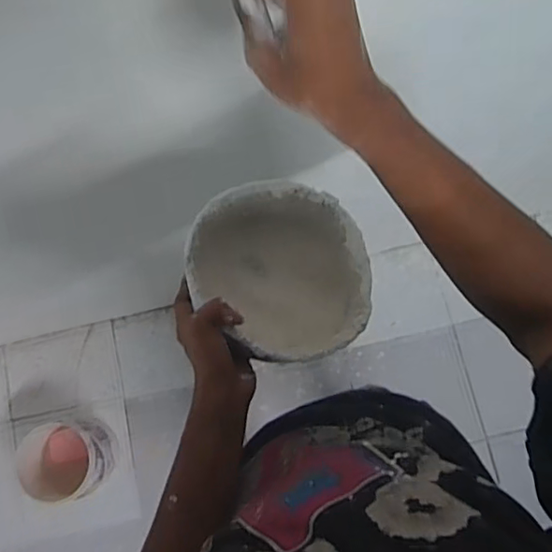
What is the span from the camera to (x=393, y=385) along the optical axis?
1.379m

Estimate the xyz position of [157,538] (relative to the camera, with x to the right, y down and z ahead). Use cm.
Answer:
(-10.0, 22.2, 47.5)

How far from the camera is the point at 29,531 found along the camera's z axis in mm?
1382

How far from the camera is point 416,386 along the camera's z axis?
1.351 metres

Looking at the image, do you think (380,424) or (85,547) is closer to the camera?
(380,424)

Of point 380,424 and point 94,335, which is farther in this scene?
point 94,335

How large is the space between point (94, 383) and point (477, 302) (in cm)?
121.1

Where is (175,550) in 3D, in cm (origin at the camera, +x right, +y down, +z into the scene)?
(-8.5, 23.2, 47.5)

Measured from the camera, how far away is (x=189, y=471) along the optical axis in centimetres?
49.5

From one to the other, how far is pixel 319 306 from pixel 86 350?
0.999 meters

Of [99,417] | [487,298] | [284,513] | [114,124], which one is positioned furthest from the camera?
[99,417]

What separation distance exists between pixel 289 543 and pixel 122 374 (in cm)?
118.5

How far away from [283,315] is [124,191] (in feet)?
2.724

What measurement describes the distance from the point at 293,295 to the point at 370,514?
348 millimetres

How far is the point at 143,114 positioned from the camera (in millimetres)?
1281

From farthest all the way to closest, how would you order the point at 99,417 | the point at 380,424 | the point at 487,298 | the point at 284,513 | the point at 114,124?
the point at 99,417 → the point at 114,124 → the point at 380,424 → the point at 487,298 → the point at 284,513

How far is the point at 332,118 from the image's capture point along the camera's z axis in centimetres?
36.0

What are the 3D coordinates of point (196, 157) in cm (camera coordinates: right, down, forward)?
(-19.0, -28.5, 135.6)

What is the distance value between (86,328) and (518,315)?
4.072ft

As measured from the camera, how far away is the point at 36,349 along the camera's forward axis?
1.436m

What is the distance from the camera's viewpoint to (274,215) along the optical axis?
618 millimetres

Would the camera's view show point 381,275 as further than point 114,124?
Yes

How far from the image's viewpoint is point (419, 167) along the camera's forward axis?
0.380m
